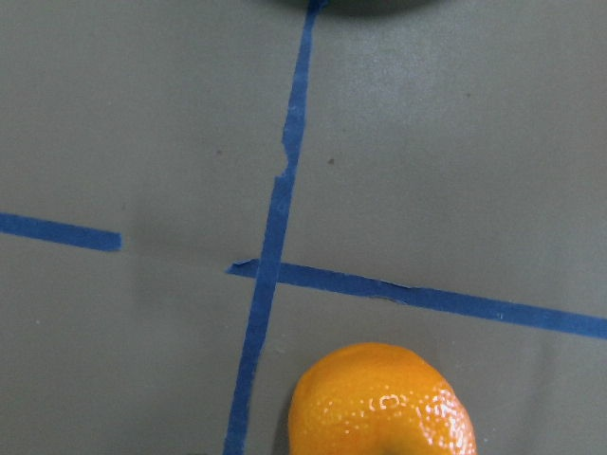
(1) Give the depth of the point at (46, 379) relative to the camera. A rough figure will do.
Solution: I'd say 212mm.
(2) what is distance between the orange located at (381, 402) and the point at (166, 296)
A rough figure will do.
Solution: Around 113mm, point to point.
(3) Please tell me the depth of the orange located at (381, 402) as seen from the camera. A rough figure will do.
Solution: The camera is 161mm from the orange located at (381, 402).
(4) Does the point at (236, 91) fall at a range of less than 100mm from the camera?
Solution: Nope
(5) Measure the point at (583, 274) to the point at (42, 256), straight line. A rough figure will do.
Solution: 264mm or so.
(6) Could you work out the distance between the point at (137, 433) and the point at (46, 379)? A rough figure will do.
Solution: 51mm
